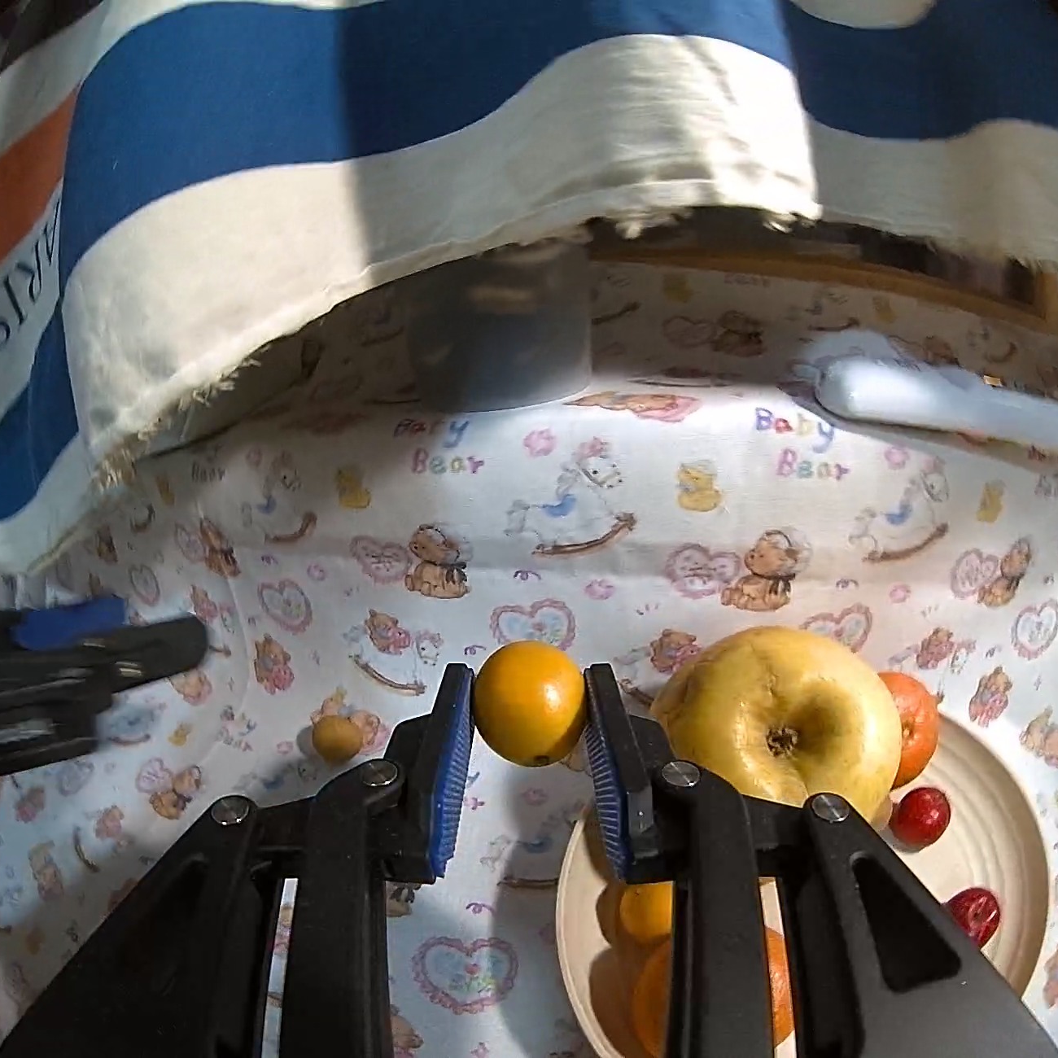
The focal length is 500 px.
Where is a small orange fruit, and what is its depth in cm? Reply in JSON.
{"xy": [530, 706], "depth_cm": 10.6}
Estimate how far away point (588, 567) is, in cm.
18.9
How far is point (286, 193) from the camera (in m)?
0.091
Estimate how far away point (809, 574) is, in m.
0.172
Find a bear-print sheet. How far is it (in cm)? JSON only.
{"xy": [358, 541], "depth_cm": 20.4}
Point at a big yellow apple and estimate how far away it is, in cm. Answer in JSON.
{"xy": [779, 710], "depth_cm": 12.3}
